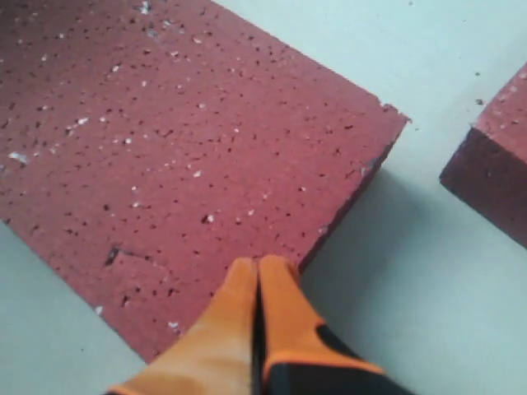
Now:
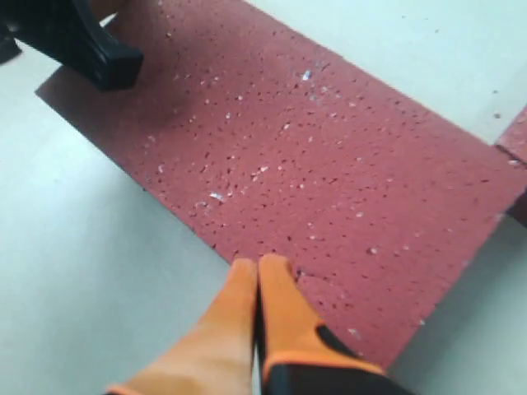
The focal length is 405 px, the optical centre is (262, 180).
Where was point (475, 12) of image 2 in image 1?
out of view
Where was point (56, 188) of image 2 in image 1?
out of view
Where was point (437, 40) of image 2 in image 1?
out of view
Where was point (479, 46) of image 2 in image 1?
out of view
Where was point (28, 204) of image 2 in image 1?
out of view
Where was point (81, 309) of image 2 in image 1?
out of view
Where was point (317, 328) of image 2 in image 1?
on the gripper
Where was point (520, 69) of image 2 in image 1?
out of view
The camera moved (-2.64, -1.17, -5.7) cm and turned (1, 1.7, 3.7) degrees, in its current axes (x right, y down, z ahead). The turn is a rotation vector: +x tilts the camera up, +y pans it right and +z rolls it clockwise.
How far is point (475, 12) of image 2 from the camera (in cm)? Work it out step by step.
In image 1: out of view, so can't triangulate
Depth ≈ 26.4 cm
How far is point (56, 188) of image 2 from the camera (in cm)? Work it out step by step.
In image 1: out of view, so can't triangulate
Depth ≈ 26.9 cm
